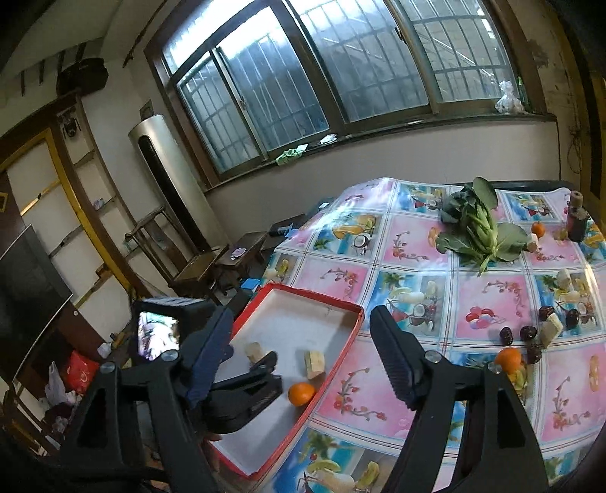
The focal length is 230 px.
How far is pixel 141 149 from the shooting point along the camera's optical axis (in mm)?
1345

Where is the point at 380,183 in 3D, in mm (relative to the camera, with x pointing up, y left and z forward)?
(165, -197, 538)

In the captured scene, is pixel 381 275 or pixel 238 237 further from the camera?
pixel 238 237

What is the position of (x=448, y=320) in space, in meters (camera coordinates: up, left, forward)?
(-0.093, -0.196, 0.254)

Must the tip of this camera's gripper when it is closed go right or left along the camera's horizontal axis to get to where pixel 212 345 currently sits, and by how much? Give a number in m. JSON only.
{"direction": "left", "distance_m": 0.038}

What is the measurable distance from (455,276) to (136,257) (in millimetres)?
2036

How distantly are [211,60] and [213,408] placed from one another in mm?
2019

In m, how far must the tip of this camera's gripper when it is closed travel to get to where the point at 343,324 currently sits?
0.22

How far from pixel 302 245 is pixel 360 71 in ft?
3.85

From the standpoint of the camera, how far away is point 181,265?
157.3cm

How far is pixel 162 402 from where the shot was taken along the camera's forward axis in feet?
0.16

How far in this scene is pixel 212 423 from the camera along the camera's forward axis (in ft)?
0.32

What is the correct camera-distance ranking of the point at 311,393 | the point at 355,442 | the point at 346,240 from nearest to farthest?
the point at 355,442 < the point at 311,393 < the point at 346,240

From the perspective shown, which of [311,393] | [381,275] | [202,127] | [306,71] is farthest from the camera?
[202,127]

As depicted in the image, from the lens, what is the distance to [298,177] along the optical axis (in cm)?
142.4

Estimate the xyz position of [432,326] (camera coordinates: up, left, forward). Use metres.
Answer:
(-0.101, -0.174, 0.259)

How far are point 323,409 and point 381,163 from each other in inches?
46.34

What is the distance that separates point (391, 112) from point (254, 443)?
54.59 inches

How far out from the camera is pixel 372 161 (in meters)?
1.15

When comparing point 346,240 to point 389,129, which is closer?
point 346,240

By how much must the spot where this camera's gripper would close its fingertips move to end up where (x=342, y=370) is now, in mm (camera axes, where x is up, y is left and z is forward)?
(-118, -54, 139)

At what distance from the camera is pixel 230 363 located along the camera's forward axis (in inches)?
13.03

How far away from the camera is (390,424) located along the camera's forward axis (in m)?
0.18

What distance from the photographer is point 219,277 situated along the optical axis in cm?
147.4

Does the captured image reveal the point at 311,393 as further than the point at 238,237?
No

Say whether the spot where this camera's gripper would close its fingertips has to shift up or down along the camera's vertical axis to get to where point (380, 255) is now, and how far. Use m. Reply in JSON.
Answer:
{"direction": "up", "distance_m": 0.027}

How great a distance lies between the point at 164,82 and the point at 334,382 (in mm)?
2305
